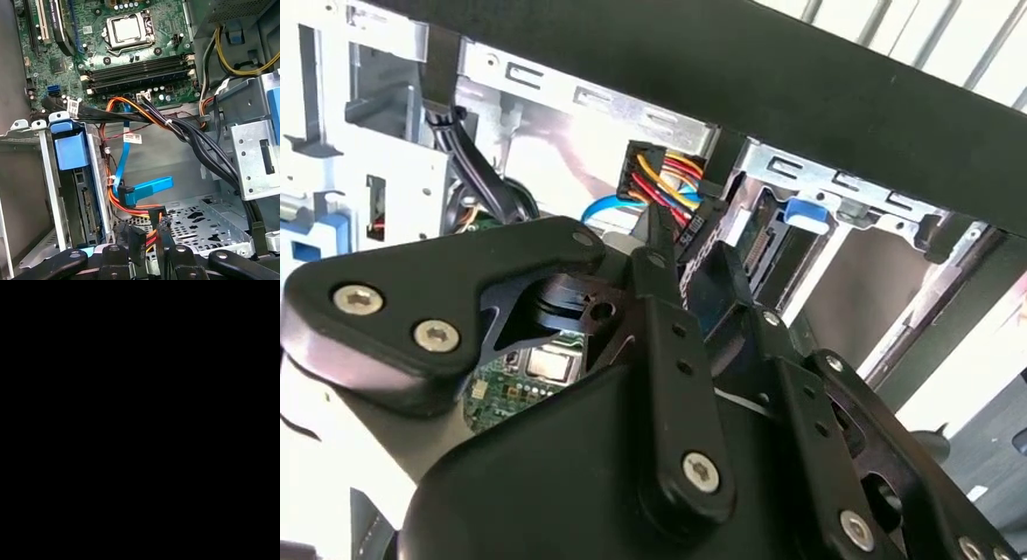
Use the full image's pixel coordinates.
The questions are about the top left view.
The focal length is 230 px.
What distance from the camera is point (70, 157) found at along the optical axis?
18.8 centimetres

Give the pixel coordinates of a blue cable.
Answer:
(144,189)

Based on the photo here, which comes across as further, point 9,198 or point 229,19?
point 229,19

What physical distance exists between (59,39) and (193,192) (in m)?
0.273

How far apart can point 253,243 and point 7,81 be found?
30.5 centimetres

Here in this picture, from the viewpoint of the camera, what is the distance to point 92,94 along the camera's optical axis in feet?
1.031

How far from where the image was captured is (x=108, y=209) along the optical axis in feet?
0.730

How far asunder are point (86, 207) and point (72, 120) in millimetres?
74

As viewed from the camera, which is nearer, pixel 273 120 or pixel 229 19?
pixel 273 120

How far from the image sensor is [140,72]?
0.327 metres

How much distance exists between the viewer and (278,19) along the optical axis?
1.025 feet

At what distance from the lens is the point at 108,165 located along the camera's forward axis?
0.269 metres

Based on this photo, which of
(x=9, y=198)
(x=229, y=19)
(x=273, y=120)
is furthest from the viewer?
(x=229, y=19)

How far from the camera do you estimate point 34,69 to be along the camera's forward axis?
0.327m

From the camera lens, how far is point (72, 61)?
0.331m

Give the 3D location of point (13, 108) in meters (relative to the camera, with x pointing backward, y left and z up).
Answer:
(-0.274, 0.154, 0.039)

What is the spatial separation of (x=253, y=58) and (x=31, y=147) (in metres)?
0.344

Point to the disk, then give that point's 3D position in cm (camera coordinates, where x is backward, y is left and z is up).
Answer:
(83, 204), at (-19.2, 4.7, -5.4)

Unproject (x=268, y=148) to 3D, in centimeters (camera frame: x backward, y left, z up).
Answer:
(-18.9, -10.3, -0.7)
